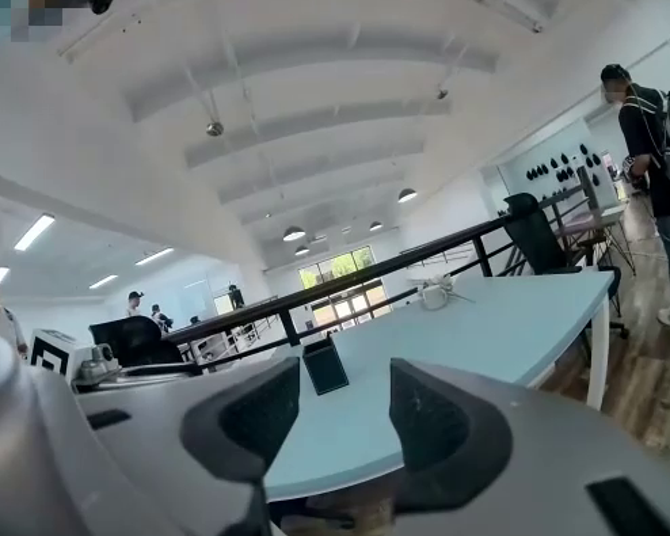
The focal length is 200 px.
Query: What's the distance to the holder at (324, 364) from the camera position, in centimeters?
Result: The depth is 51 centimeters.
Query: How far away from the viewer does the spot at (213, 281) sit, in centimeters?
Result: Its depth is about 515 centimeters.
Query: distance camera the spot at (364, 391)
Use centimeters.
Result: Looks like 47 centimeters.
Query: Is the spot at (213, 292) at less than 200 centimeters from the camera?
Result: No
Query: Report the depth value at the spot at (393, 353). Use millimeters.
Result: Approximately 628 millimeters.
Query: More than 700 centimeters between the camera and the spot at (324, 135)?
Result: No
